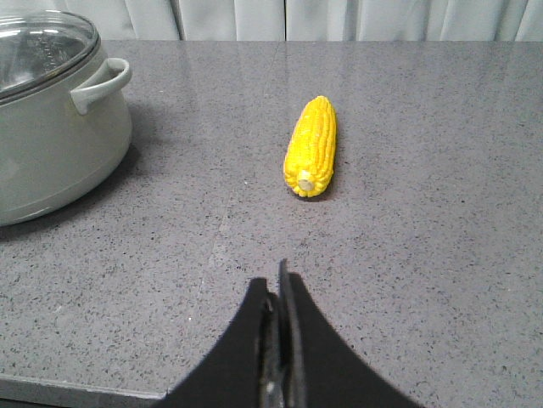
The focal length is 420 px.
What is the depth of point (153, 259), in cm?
38.2
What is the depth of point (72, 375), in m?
0.30
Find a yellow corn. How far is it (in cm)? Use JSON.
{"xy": [308, 167], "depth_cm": 40.8}
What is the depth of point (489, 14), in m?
0.68
